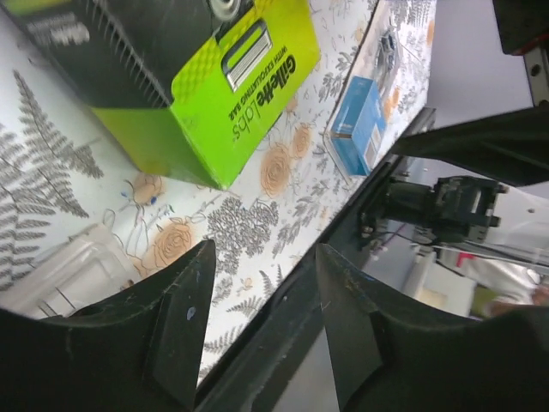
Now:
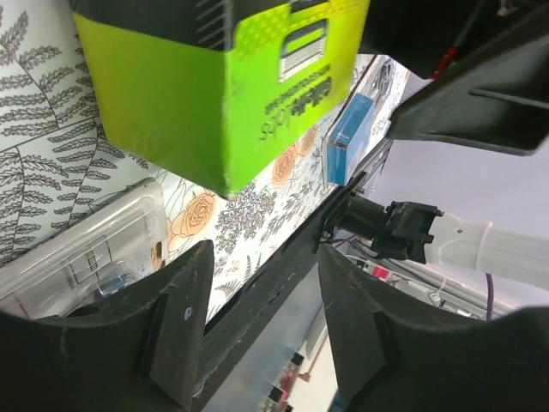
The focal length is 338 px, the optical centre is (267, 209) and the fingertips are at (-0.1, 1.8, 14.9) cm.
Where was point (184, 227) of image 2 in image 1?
[160, 260]
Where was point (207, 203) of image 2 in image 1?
[180, 232]
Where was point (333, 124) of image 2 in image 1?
[331, 117]
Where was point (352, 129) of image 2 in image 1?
[354, 116]
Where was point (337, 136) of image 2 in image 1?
[339, 128]
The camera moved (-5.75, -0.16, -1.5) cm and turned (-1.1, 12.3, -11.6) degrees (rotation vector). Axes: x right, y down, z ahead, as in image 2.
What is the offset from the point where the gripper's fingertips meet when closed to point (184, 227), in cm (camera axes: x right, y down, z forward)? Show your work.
In image 1: (160, 260)
Lens distortion: small
Without the rotation = (160, 260) rotated by (1.1, -12.3, 11.6) degrees = (65, 226)
Shift in x = 65 - 184 = -119 px
Pixels from centre = 65 - 267 = -202 px
Depth = (focal length · move right - pixels from centre · move ahead) / shift = (338 · (-5.75) - (-202) · (-1.5)) / (-119) = (-1943.5 - 303) / (-119) = -2246.5 / (-119) = 18.9 cm
Right of the camera = (x - centre x) · depth / focal length = (184 - 267) · 18.9 / 338 = -4.6 cm
Down from the camera = (y - centre y) · depth / focal length = (227 - 209) · 18.9 / 338 = 1.0 cm
From the fingertips = (right, down, depth) - fingertips = (-4.6, 1.0, 18.9) - (-0.1, 1.8, 14.9) = (-4.5, -0.8, 4.0) cm
Would the fingertips close on that exact spot? no
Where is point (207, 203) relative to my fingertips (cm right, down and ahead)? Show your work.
In image 1: (180, 232)
Lens distortion: small
Without the rotation = (180, 232) rotated by (1.1, -12.3, 11.6) degrees = (95, 200)
Shift in x = 95 - 207 = -112 px
Pixels from centre = 95 - 267 = -172 px
Depth = (focal length · move right - pixels from centre · move ahead) / shift = (338 · (-5.75) - (-172) · (-1.5)) / (-112) = (-1943.5 - 258) / (-112) = -2201.5 / (-112) = 19.7 cm
Right of the camera = (x - centre x) · depth / focal length = (207 - 267) · 19.7 / 338 = -3.5 cm
Down from the camera = (y - centre y) · depth / focal length = (203 - 209) · 19.7 / 338 = -0.3 cm
From the fingertips = (right, down, depth) - fingertips = (-3.5, -0.3, 19.7) - (-0.1, 1.8, 14.9) = (-3.4, -2.1, 4.8) cm
Would the fingertips close on that exact spot? no
